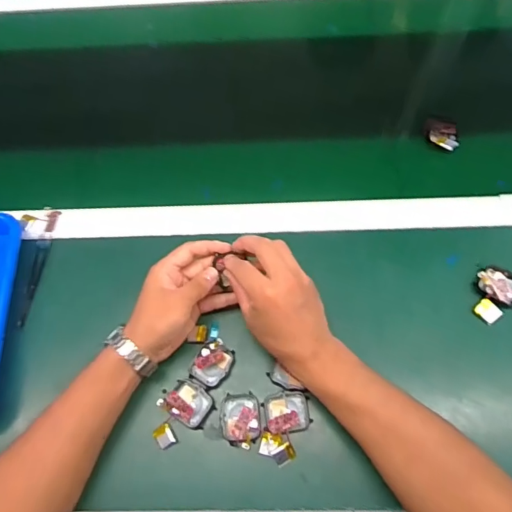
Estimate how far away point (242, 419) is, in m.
0.449
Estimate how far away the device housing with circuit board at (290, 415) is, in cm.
45.8
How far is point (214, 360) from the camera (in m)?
0.473
